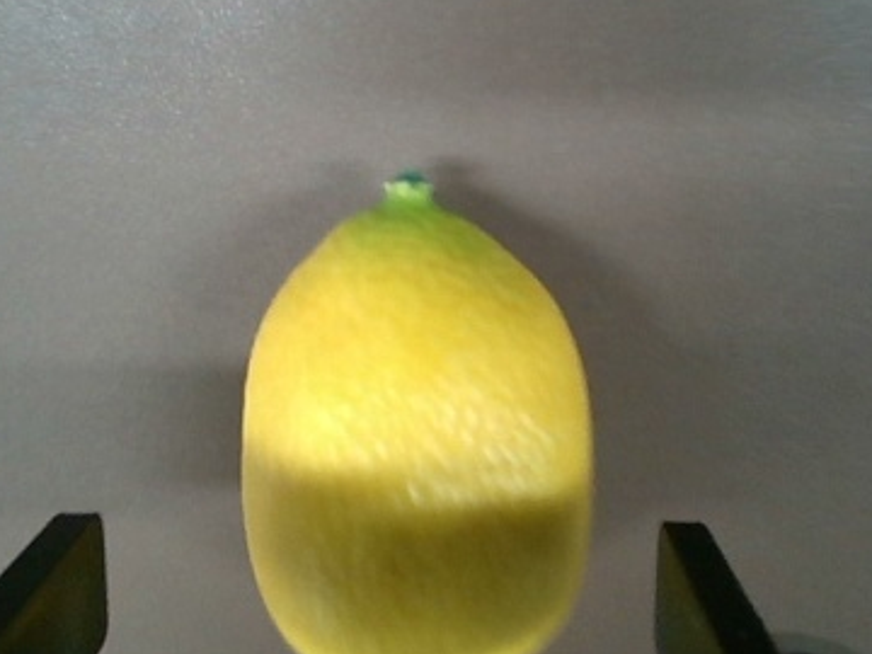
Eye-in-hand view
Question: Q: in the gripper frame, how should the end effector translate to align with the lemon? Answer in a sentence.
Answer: The move is 0.6cm to the right and 2.3cm up.

